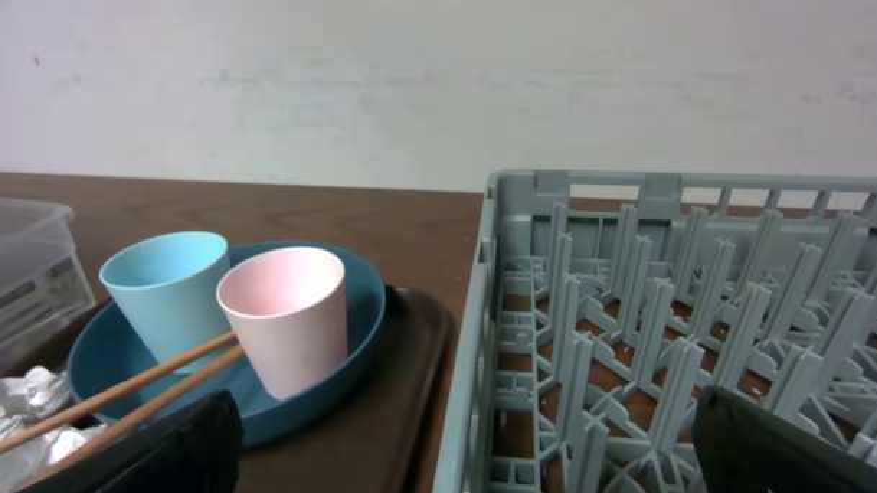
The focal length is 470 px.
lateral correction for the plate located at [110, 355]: left
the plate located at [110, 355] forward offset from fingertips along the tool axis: 18 centimeters
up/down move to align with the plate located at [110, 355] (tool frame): down 12 centimeters
